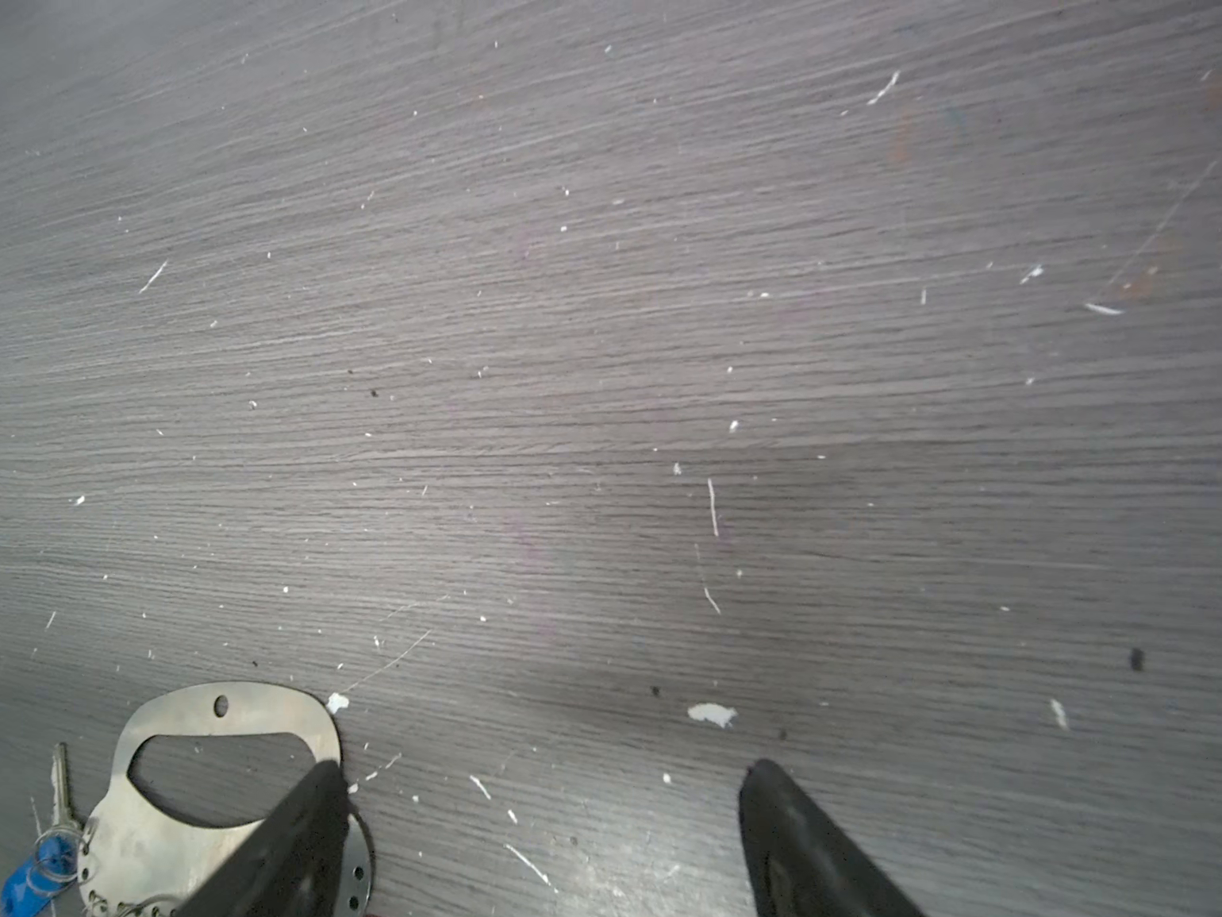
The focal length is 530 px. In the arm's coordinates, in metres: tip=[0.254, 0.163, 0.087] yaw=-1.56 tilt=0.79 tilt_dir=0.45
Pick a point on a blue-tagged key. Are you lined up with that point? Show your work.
Blue-tagged key: at (44, 875)
Where the gripper would land, going straight down: (641, 713)
Offset right in the picture ≈ -0.263 m
Offset up in the picture ≈ -0.074 m
Picture right, in the arm's axes = (cos(yaw), sin(yaw)) = (cos(-1.56), sin(-1.56)) = (0.011, -1.000)
Picture up, in the arm's axes = (-sin(yaw), cos(yaw)) = (1.000, 0.011)
Move = offset right × picture right + offset up × picture up = -0.263 × (0.011, -1.000) + (-0.074) × (1.000, 0.011) = (-0.077, 0.262) m
Target = tip + move = (0.254, 0.163) + (-0.077, 0.262) = (0.177, 0.425) m
Length of the move = √((-0.077)² + 0.262²) = 0.273 m
Lined up (within 0.02 m)? 0.273 ≥ 0.02, so no
